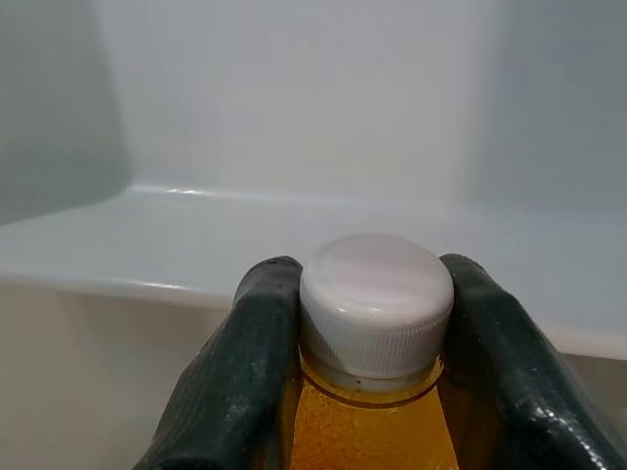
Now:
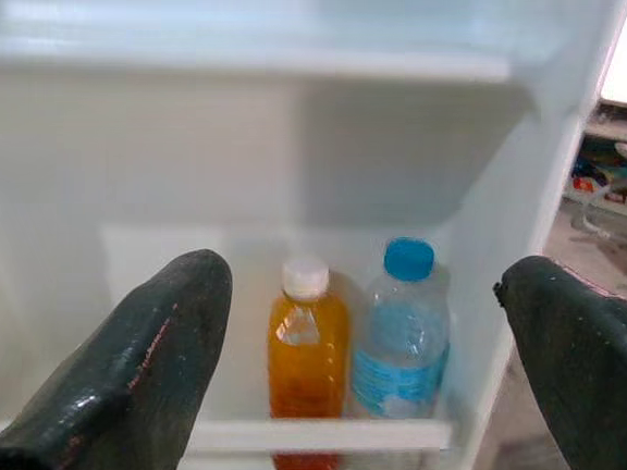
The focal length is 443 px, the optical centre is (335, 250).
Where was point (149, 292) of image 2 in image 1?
on the gripper
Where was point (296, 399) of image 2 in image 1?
out of view
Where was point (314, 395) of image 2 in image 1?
out of view
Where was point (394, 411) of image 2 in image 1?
out of view
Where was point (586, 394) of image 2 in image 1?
on the gripper
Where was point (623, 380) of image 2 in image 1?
on the gripper
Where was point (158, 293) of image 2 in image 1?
on the gripper
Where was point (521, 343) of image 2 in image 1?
on the gripper
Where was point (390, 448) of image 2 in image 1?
out of view
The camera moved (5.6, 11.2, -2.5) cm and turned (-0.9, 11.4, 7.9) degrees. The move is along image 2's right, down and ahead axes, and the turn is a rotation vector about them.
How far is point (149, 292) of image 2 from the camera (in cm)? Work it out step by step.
In image 1: it moves with the camera, so can't triangulate
Depth by eye: about 7.4 cm
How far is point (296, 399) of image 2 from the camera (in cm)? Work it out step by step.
In image 1: out of view, so can't triangulate
Depth by eye: about 31.1 cm
